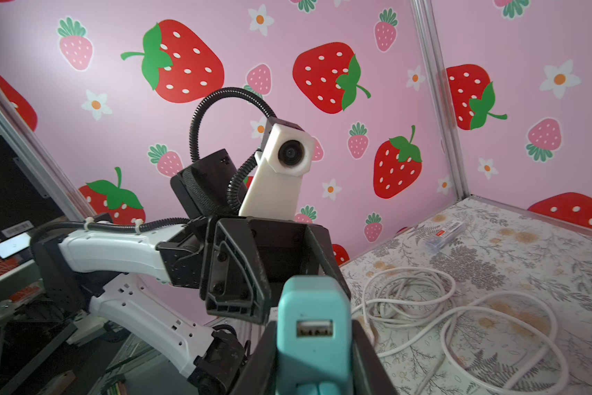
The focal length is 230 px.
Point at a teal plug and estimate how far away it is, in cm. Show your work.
Position in the image: (315, 378)
Opposite edges: (277, 345), (351, 345)
Size in the image = 351 - 277 = 74 px
Physical size ~ 2.4 cm
Distance from the camera = focal length * physical size / size in the image = 230 * 2.4 / 74 = 7.5 cm
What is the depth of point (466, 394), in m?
0.335
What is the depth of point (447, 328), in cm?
41.8
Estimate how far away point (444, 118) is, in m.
0.712
